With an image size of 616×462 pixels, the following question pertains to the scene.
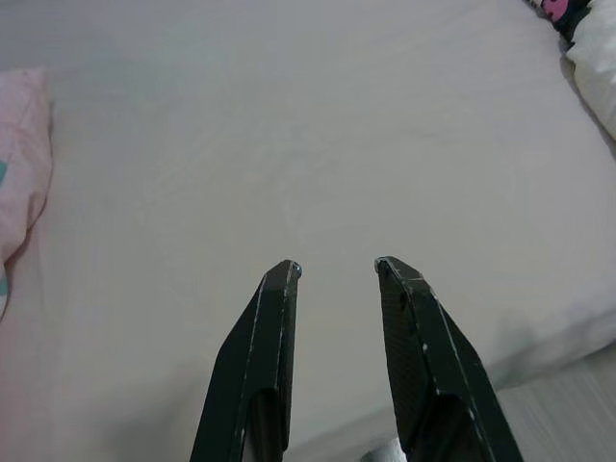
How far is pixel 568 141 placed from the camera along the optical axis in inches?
17.60

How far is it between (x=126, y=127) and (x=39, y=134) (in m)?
0.093

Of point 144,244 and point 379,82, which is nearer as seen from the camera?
point 144,244

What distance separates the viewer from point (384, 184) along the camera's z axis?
43.2 cm

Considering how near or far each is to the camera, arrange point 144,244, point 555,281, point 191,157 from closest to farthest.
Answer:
point 555,281 < point 144,244 < point 191,157

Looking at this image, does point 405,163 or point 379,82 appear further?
point 379,82

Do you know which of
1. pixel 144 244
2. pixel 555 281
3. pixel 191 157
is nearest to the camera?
pixel 555 281

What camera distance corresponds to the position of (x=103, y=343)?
1.161ft

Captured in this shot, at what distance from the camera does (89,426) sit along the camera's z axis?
0.320 meters

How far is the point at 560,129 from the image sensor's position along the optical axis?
0.458 metres

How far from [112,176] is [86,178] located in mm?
30

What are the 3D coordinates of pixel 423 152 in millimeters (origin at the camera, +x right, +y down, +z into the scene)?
(126, -92, 452)

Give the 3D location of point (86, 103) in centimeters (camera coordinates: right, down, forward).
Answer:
(-30.1, -17.3, 52.6)

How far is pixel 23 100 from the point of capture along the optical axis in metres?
0.448

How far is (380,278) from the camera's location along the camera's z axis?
0.108 metres

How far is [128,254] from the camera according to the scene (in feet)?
1.313

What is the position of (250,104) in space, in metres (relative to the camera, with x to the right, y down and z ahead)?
(-0.080, -0.167, 0.512)

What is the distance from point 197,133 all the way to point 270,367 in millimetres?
464

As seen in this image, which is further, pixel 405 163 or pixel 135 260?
pixel 405 163

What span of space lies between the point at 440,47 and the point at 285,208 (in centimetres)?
34.1

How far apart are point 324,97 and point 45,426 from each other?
44.8 cm

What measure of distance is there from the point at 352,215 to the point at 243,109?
0.214 metres

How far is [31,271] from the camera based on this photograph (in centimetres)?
40.3
